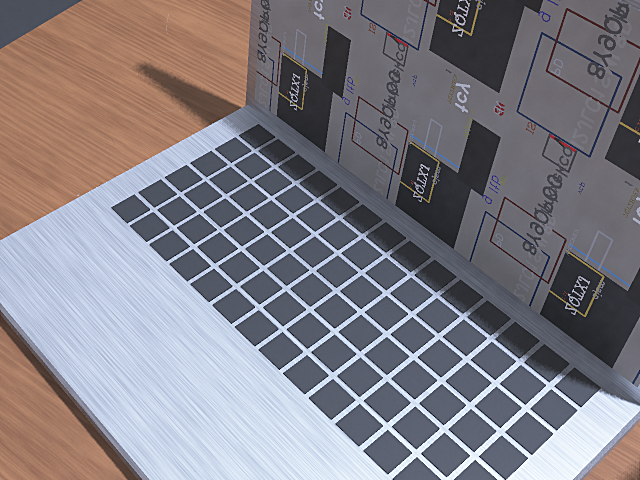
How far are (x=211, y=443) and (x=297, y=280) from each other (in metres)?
0.106

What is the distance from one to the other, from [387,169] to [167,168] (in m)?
0.136

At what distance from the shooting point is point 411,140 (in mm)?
472

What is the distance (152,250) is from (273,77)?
0.438ft

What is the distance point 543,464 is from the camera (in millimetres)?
408

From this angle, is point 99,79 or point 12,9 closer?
point 99,79

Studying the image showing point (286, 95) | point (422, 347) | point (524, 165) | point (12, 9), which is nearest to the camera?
point (524, 165)

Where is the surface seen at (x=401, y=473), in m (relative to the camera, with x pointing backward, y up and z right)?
(-0.402, -0.107, 0.037)

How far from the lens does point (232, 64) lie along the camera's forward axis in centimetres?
62.3

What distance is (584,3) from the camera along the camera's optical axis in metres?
0.360

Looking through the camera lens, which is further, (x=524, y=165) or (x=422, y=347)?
(x=422, y=347)

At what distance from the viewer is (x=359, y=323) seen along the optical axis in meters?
0.458

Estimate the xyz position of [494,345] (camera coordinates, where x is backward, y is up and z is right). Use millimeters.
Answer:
(-450, -54, 89)

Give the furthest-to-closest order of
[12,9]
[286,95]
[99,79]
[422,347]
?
1. [12,9]
2. [99,79]
3. [286,95]
4. [422,347]

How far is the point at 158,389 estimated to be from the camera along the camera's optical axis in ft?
1.413

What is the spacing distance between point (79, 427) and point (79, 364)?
3.1 cm

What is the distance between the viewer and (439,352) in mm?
447

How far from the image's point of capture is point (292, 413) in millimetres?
423

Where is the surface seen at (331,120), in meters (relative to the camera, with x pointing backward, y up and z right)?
(-0.516, 0.070, 0.007)

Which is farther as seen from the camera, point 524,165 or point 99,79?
point 99,79

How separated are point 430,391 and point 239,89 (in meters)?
0.270

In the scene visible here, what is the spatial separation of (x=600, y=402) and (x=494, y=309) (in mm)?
71

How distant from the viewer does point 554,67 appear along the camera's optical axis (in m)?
0.384
